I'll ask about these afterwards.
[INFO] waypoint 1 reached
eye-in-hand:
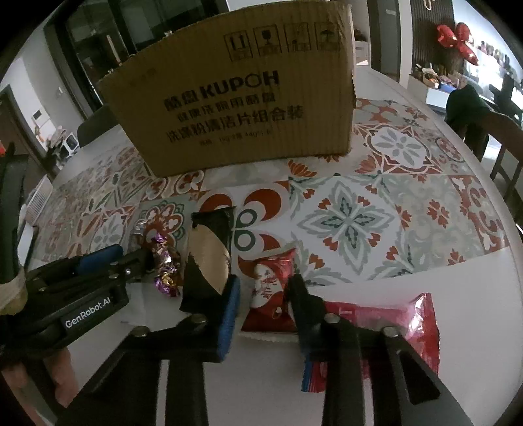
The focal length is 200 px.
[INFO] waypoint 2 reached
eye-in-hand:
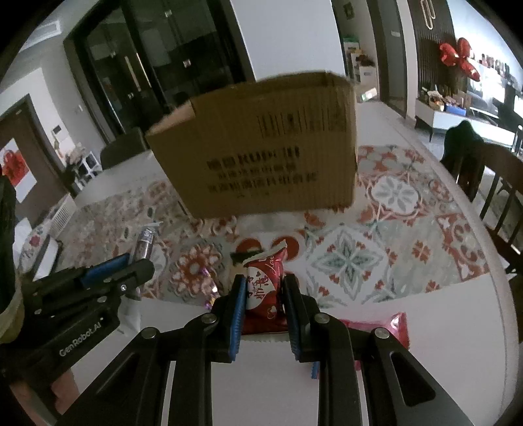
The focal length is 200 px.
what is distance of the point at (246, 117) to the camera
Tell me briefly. 17 cm or so.
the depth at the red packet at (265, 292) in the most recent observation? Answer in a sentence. The camera is 11 cm from the red packet at (265, 292) in the most recent observation.
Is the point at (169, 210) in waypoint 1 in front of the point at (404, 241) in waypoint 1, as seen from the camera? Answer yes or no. no
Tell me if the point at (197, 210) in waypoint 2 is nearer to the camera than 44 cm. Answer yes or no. yes
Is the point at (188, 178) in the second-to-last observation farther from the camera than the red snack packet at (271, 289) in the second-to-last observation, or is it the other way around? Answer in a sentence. The point at (188, 178) in the second-to-last observation is farther.
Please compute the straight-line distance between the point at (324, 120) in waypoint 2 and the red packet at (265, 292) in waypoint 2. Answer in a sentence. It comes to 15 cm.
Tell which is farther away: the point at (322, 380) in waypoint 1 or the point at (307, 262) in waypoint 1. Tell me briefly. Probably the point at (307, 262) in waypoint 1.
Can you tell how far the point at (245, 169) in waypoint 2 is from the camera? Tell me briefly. Roughly 21 cm from the viewpoint.
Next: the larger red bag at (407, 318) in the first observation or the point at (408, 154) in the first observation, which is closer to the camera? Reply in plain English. The larger red bag at (407, 318) in the first observation, it seems.
